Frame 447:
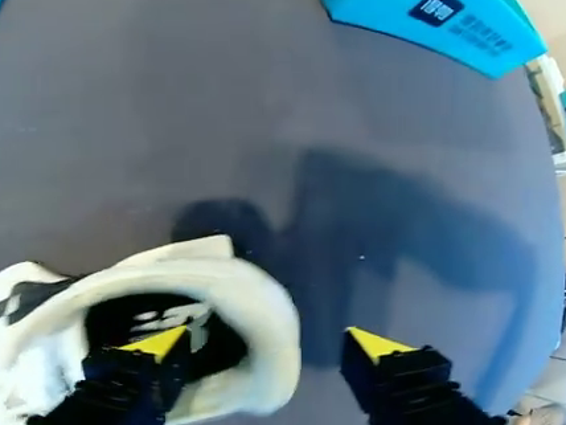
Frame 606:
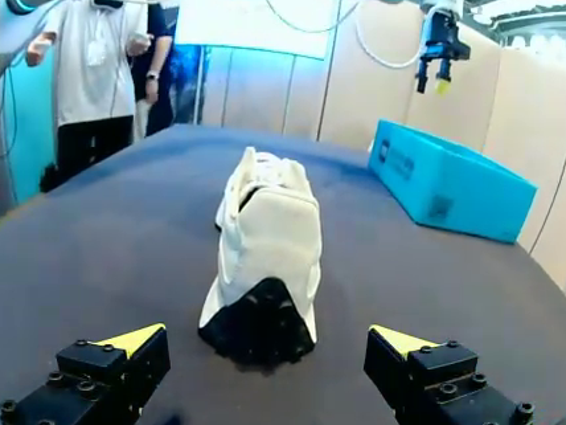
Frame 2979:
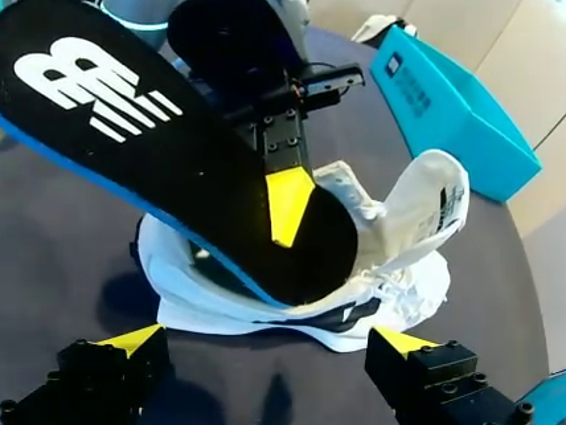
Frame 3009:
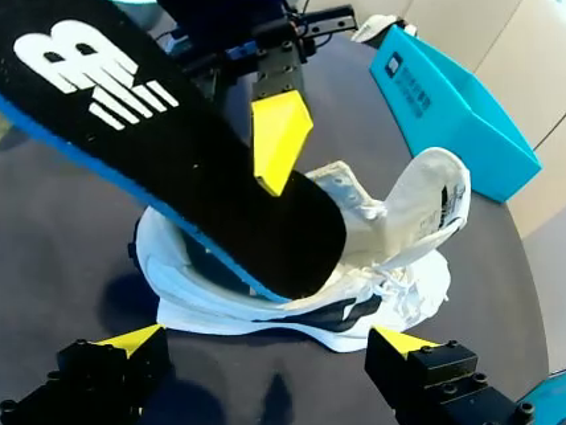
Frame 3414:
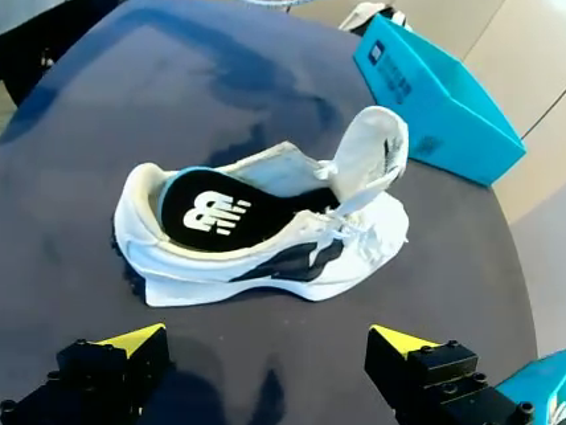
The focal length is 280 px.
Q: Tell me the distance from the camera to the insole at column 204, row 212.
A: 191 mm
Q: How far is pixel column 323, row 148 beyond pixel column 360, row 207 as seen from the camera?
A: 207 mm
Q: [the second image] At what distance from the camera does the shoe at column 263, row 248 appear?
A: 151 mm
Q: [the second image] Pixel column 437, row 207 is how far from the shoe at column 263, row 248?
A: 406 mm
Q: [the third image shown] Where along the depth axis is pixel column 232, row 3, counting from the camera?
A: 116 mm
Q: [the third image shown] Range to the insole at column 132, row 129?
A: 71 mm
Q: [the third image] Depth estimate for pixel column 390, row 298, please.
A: 209 mm
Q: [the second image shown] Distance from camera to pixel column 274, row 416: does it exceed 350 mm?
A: no
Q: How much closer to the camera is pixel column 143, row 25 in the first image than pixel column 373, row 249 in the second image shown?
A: 171 mm
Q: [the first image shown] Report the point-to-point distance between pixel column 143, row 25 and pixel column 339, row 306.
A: 296 mm
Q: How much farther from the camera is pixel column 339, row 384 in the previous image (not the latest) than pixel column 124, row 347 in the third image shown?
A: 135 mm
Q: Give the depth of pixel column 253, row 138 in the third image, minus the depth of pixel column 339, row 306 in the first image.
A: -48 mm
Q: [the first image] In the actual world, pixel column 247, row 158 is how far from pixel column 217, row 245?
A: 68 mm
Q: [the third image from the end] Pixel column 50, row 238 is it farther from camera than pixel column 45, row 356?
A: yes
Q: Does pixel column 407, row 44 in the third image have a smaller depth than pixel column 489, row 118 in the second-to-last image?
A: yes
